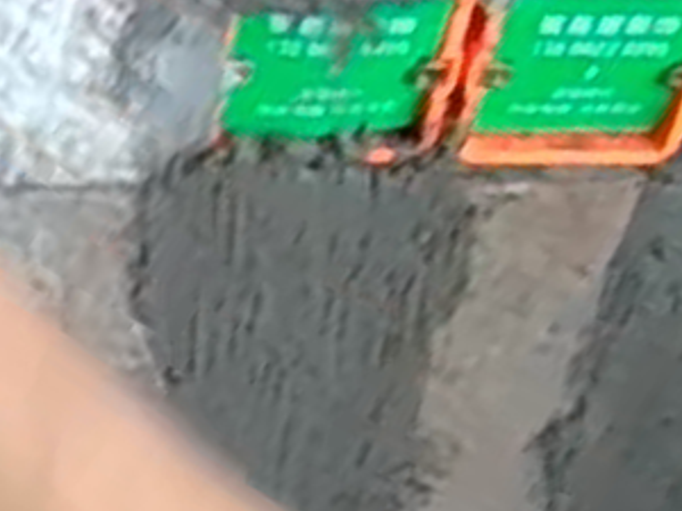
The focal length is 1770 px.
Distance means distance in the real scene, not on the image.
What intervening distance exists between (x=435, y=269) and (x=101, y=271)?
12.2 cm

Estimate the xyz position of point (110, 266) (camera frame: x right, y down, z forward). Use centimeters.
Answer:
(-8.2, 0.4, 62.7)

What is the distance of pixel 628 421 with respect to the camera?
74.1 centimetres

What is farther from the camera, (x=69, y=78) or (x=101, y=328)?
(x=101, y=328)

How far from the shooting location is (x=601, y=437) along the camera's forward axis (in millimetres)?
746

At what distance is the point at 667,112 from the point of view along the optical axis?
2.036ft

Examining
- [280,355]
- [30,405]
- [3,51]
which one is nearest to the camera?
[30,405]

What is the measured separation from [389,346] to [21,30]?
210 millimetres

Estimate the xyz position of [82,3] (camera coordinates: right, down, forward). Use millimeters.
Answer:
(-79, -77, 541)

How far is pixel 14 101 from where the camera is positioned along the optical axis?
56.3 cm

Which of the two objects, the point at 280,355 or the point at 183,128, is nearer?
the point at 183,128

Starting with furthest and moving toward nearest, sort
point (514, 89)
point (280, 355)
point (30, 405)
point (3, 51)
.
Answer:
1. point (280, 355)
2. point (514, 89)
3. point (3, 51)
4. point (30, 405)

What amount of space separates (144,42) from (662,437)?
0.310 m

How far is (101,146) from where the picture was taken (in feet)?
1.920

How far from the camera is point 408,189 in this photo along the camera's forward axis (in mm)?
623

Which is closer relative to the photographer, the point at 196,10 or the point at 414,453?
the point at 196,10

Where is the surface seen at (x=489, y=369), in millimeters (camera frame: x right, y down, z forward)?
(58, 45, 703)

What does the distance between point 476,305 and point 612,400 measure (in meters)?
0.088

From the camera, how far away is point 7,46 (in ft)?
1.794

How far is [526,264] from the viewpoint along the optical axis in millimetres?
663

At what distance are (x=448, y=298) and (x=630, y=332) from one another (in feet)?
0.258

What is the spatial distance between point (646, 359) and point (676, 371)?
0.016 m

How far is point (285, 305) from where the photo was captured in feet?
2.153
